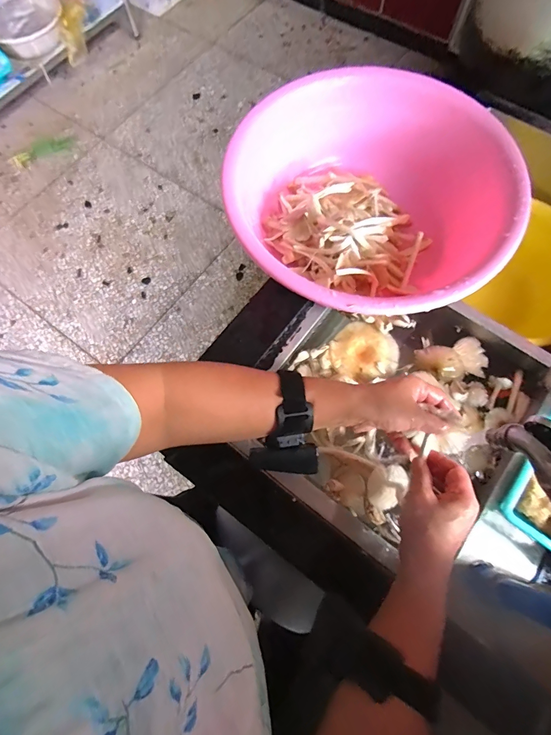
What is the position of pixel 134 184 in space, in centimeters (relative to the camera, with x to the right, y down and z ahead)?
(-63.4, -82.2, 158.8)

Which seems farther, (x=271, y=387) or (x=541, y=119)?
(x=541, y=119)

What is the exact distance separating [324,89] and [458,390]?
1.526ft

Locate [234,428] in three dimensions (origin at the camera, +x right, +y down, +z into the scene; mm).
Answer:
(-38, 56, 322)

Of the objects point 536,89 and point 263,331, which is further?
point 536,89

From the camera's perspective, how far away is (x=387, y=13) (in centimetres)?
168.0

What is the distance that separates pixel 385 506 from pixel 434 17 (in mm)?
2181

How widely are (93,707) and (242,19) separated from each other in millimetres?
2638

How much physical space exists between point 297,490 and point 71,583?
1.001 feet

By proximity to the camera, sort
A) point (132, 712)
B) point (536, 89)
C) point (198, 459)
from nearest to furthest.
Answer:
point (132, 712)
point (198, 459)
point (536, 89)

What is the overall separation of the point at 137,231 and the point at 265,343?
1269 mm

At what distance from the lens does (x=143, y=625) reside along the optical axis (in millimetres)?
171

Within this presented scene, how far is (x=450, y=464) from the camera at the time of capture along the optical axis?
37.1cm

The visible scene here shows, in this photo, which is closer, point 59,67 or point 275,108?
point 275,108

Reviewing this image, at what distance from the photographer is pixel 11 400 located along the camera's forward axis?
0.171 m

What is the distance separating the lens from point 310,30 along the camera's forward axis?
186.9 cm

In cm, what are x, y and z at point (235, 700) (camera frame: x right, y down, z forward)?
(-2.2, 18.1, 19.2)

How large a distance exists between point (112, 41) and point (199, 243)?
134.6 cm

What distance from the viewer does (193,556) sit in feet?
0.723

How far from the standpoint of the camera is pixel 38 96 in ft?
5.647

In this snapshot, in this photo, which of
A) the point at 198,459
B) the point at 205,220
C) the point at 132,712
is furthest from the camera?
the point at 205,220

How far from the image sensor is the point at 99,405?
0.731ft

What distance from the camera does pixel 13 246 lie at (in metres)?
1.496
